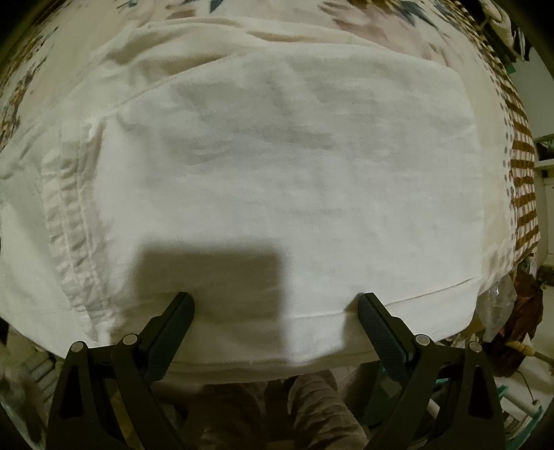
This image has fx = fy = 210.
### the depth at pixel x=401, y=103? In inches, please. A rough figure will do. Format: JSON
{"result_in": 4}

### Pixel x=248, y=179 is less than 10 in from camera, true? Format: JSON
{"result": true}

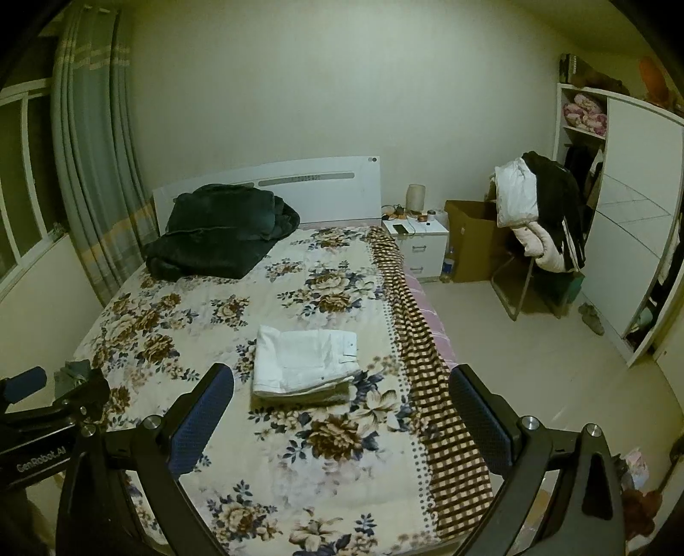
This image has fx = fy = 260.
### the depth at pixel x=324, y=86? In inches, please. A rough figure will do. Format: JSON
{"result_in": 56}

### Pixel x=215, y=485 is less than 13 in from camera, true? Format: JSON
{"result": false}

